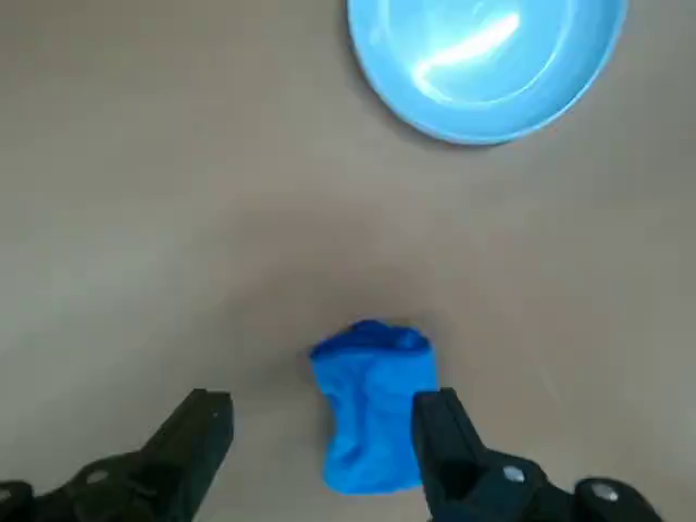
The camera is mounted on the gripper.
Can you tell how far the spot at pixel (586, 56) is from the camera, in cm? About 31.3 cm.
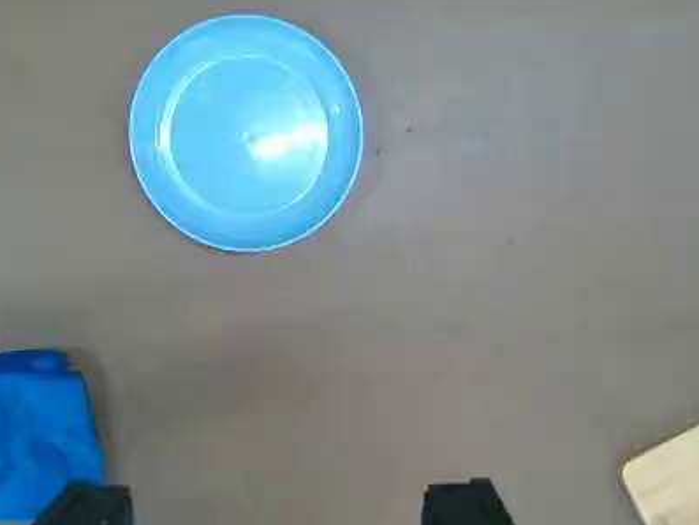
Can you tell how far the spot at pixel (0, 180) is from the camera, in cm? About 58.8 cm.
